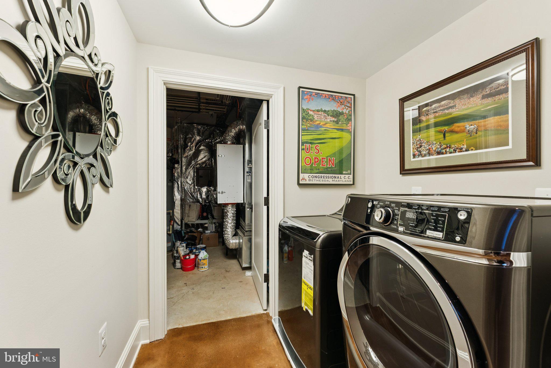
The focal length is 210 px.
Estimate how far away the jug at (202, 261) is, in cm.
315.3
